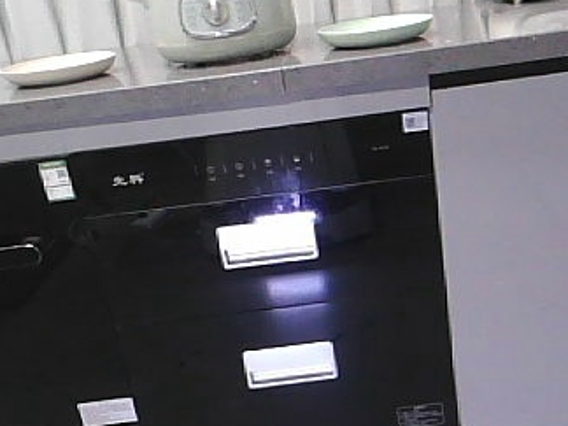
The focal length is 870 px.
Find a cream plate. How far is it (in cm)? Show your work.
Position in the image: (74, 65)
Opposite edges: (4, 76), (112, 62)
Apparent size = √((112 - 4)² + (76 - 62)²) = 109 px
Physical size ≈ 17.4 cm
Depth = focal length × physical size / apparent size = 870 × 17.4 / 109 = 138.9 cm
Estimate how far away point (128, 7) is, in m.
1.906
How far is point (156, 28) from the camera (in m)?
1.456
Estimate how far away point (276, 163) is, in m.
1.417
